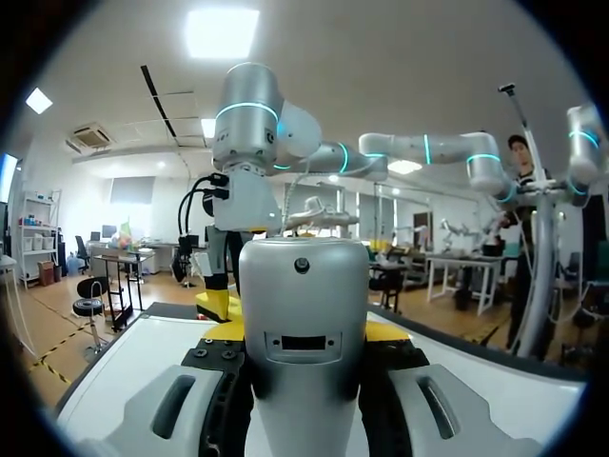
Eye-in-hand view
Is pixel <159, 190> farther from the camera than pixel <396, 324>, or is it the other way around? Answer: Pixel <159, 190>
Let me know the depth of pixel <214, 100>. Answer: 1.90 metres
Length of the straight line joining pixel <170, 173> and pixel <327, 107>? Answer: 3.90 metres
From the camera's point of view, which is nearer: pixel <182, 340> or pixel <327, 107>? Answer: Pixel <182, 340>
